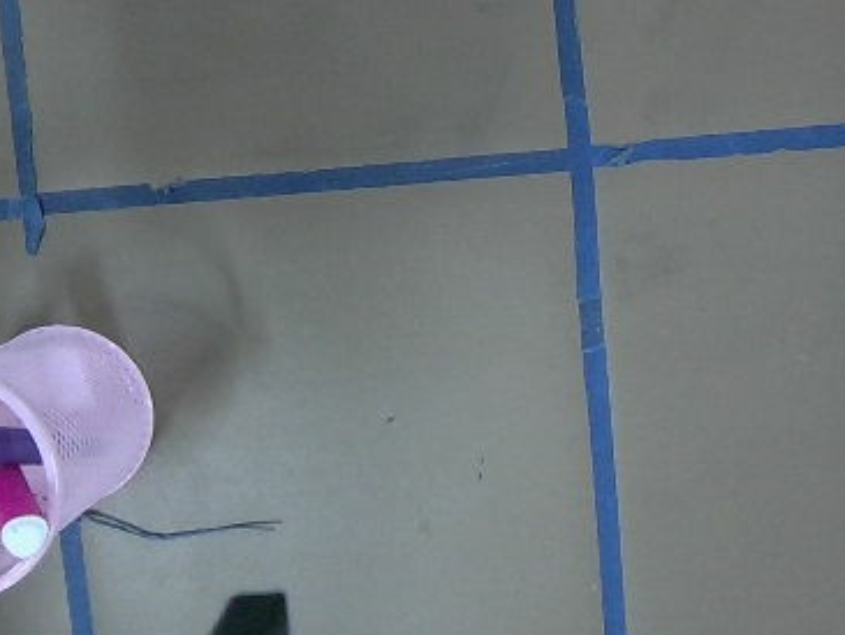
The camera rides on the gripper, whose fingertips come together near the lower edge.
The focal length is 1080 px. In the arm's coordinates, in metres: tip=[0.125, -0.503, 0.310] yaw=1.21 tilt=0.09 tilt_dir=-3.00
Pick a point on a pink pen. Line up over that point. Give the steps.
Pink pen: at (12, 506)
Spot straight below the gripper: (592, 330)
Error right in the picture ≈ -0.214 m
Error up in the picture ≈ -0.049 m
Picture right, in the arm's axes = (cos(yaw), sin(yaw)) = (cos(1.21), sin(1.21)) = (0.353, 0.936)
Picture up, in the arm's axes = (-sin(yaw), cos(yaw)) = (-0.936, 0.353)
Move = error right × picture right + error up × picture up = -0.214 × (0.353, 0.936) + (-0.049) × (-0.936, 0.353) = (-0.030, -0.218) m
New position = tip + move = (0.125, -0.503) + (-0.030, -0.218) = (0.095, -0.721) m
Length of the move = √((-0.030)² + (-0.218)²) = 0.220 m
Already lined up (within 0.02 m)? 0.220 ≥ 0.02, so no
